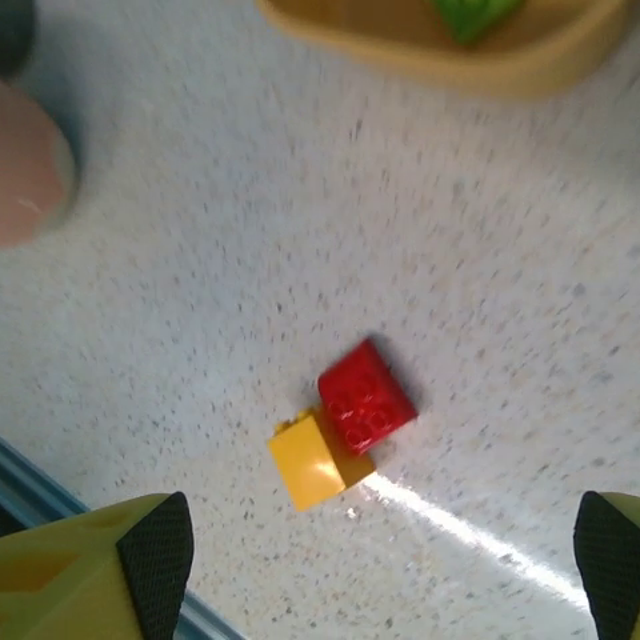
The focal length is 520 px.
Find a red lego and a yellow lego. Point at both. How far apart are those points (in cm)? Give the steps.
Red lego: at (366, 403), depth ≈ 24.8 cm
Yellow lego: at (318, 467), depth ≈ 24.6 cm
Gap across the image ≈ 3.8 cm
Depth gap = 24.8 − 24.6 = 0.2 cm
Total distance = √(gap across the image² + depth gap²) = √(3.8² + 0.2²) = 3.8 cm
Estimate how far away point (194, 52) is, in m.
0.31
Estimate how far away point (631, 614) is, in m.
0.07
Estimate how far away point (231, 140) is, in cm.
30.1
